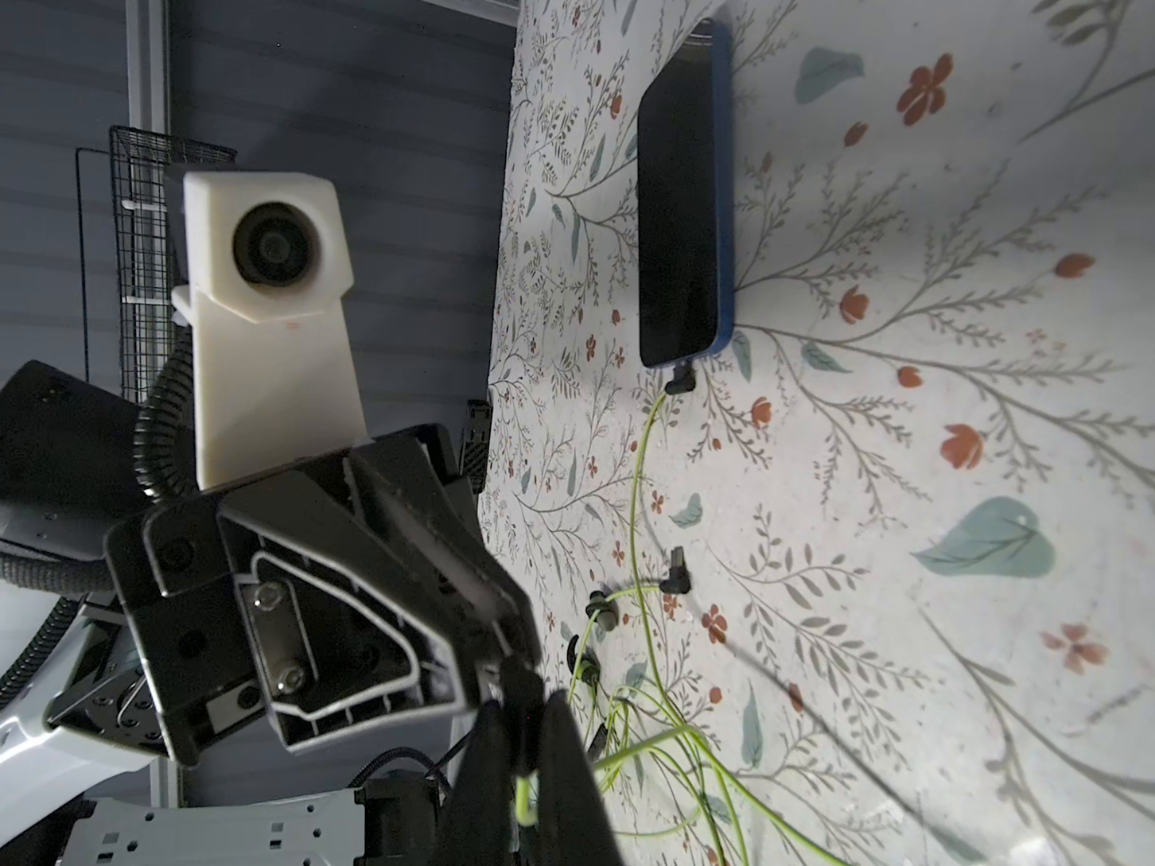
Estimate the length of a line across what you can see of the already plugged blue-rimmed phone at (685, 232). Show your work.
True size ≈ 14.7 cm
Edges: (684, 41), (686, 359)
Size in the image = sqrt((686 - 684)^2 + (359 - 41)^2) = 318 px
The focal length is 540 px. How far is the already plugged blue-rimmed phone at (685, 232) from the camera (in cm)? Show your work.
Depth = focal length * true size / size in the image = 540 * 14.7 / 318 = 25.0 cm
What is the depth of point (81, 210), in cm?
52.8
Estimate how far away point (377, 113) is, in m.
0.62
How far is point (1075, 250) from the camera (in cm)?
12.5
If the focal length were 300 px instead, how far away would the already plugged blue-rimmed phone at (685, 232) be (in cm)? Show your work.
Depth = focal length * true size / size in the image = 300 * 14.7 / 318 = 13.9 cm
